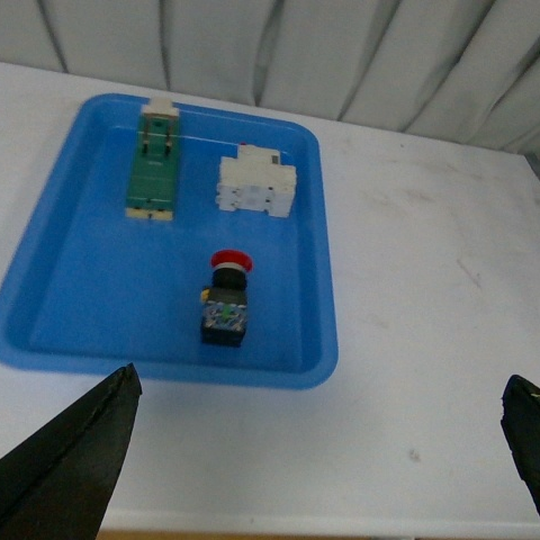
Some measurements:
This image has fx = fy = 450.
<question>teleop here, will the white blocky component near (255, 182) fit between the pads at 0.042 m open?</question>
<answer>No.</answer>
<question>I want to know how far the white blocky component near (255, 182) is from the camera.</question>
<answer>~0.435 m.</answer>
